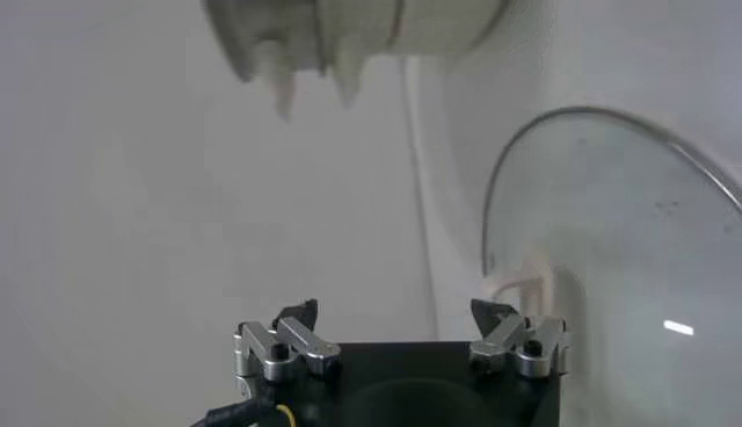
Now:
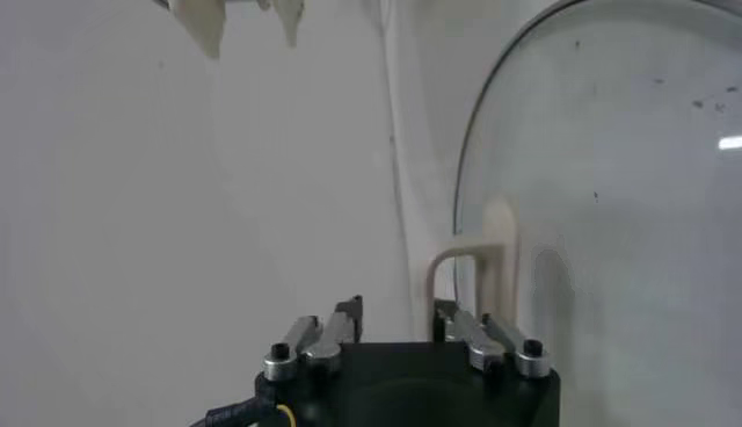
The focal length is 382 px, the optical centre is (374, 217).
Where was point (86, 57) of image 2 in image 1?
[145, 103]
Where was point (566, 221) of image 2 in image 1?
[575, 261]
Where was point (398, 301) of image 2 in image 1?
[424, 306]
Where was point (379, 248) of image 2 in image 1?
[406, 260]
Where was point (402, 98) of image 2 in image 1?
[426, 130]
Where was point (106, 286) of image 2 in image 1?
[170, 302]
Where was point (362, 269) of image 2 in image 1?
[392, 279]
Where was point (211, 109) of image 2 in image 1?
[255, 143]
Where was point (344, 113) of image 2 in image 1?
[372, 141]
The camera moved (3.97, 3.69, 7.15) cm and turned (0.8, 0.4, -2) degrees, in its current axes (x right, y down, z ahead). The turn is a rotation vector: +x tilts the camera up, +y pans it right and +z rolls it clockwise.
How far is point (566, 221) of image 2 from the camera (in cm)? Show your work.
Match in image 1: (575, 261)
Lens distortion: small
With the camera's turn undone = (575, 261) rotated by (-0.8, -0.4, 2) degrees = (570, 273)
Parallax in y = 273 − 221 = 52 px
Pixels from centre = 273 − 217 = 56 px
Depth = (focal length × move down − pixels from centre × move ahead) / parallax = (382 × 3.69 − 56 × 7.15) / 52 = (1409.58 − 400.4) / 52 = 1009.18 / 52 = 19.4 cm
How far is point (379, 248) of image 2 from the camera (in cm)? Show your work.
Match in image 1: (406, 260)
Lens distortion: small
With the camera's turn undone = (406, 260) rotated by (-0.8, -0.4, 2) degrees = (402, 266)
Parallax in x = 402 − 379 = 23 px
Pixels from centre = 402 − 374 = 28 px
Depth = (focal length × move right − pixels from centre × move ahead) / parallax = (382 × 3.97 − 28 × 7.15) / 23 = (1516.54 − 200.2) / 23 = 1316.34 / 23 = 57.2 cm
